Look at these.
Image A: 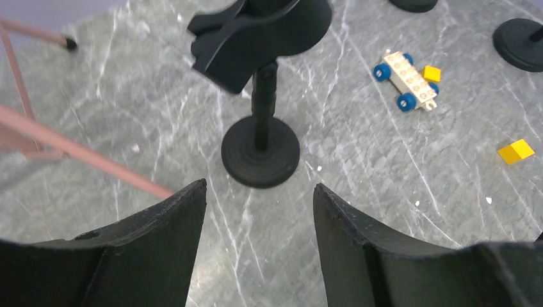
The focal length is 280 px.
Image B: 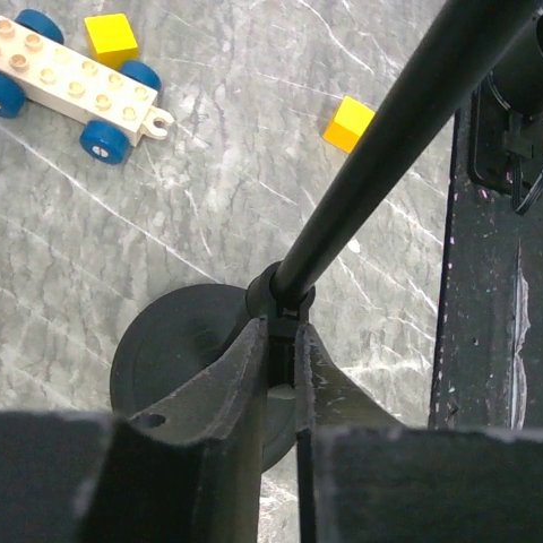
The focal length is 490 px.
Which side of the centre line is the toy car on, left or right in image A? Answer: Right
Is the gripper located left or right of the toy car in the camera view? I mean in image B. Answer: Right
